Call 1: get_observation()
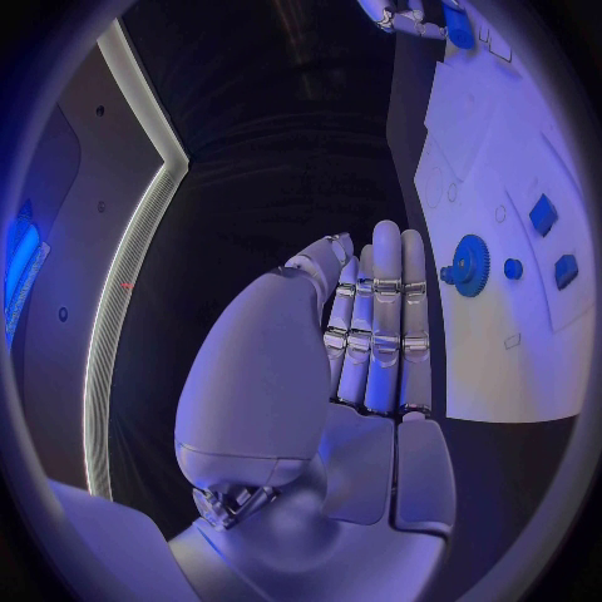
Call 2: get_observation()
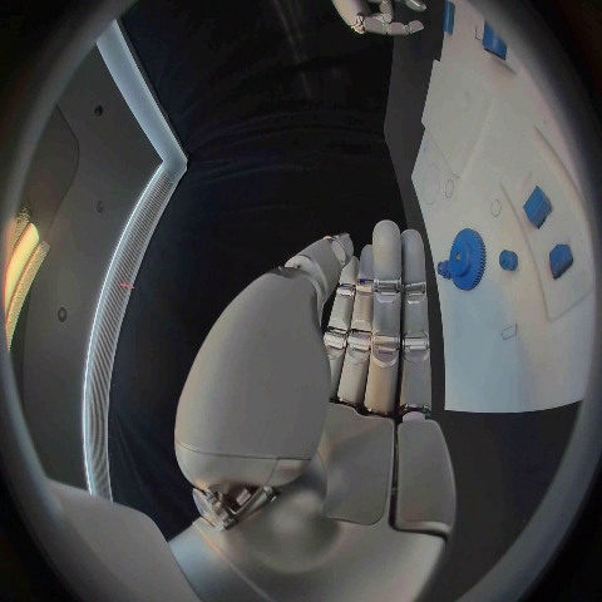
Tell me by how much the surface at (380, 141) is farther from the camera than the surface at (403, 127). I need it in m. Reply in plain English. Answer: The surface at (380, 141) is farther by 0.510 m.
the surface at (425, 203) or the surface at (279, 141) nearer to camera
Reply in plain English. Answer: I'd say the surface at (425, 203).
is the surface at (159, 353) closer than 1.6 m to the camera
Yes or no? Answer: yes
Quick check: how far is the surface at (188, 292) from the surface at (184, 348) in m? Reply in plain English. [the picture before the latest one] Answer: Looks like 0.274 m.
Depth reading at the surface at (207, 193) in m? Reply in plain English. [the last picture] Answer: 1.113 m, roughly.
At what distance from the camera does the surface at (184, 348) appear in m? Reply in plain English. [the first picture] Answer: Roughly 0.845 m.
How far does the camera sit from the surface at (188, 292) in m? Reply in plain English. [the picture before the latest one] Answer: Looks like 0.923 m.
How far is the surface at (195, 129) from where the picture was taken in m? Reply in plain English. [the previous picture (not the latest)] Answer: I'd say 1.172 m.
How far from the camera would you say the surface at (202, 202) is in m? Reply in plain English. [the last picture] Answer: Roughly 1.103 m from the viewpoint.
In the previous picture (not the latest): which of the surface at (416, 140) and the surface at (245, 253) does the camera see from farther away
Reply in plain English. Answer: Farther: the surface at (245, 253)
